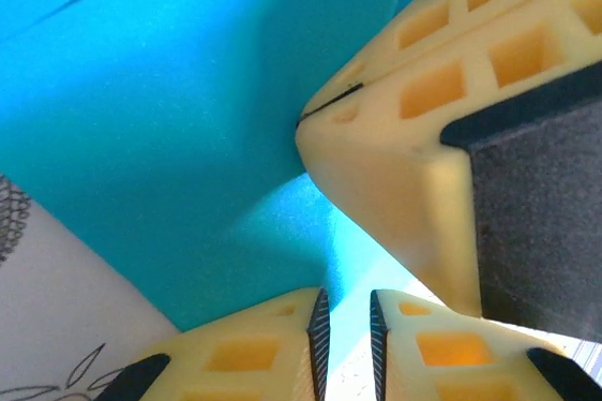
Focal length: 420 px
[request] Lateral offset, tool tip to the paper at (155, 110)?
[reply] Estimate: 2.9cm left.
